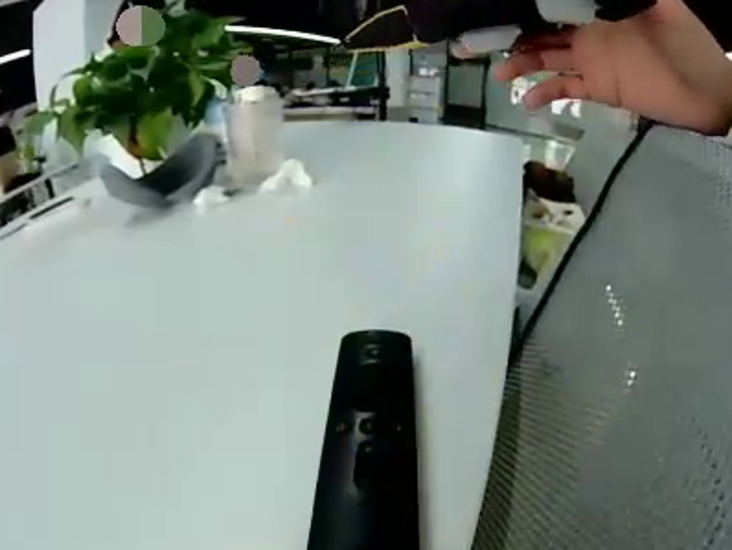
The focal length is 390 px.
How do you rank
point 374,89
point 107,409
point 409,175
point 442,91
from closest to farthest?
point 107,409 < point 409,175 < point 374,89 < point 442,91

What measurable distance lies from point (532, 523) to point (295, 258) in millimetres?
260

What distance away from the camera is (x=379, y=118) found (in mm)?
1695

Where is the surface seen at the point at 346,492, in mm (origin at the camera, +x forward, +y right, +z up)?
(108, -6, -67)

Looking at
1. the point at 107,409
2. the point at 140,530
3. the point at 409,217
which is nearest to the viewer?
the point at 140,530

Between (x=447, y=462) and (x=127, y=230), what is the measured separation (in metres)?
0.467

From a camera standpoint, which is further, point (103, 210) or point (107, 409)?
point (103, 210)

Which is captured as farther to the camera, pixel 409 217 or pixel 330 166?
pixel 330 166

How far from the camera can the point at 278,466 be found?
148 mm

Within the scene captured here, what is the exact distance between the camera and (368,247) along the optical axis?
1.109ft

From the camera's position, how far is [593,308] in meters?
0.178

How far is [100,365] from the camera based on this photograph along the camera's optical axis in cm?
20.7

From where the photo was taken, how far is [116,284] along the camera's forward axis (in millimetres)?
305

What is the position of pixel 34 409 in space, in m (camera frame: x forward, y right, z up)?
(0.169, -0.213, -0.069)

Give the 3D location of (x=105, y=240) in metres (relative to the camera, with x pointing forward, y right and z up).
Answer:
(0.417, -0.328, 0.063)

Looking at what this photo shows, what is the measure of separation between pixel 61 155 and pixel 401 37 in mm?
2872

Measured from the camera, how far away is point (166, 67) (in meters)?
0.440

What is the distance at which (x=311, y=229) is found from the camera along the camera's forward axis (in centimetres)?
38.0

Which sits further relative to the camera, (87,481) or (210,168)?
(210,168)

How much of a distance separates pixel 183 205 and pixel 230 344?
351mm

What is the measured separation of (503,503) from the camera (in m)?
0.144

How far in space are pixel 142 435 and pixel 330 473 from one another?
11.0 cm

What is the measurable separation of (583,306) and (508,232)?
202 mm
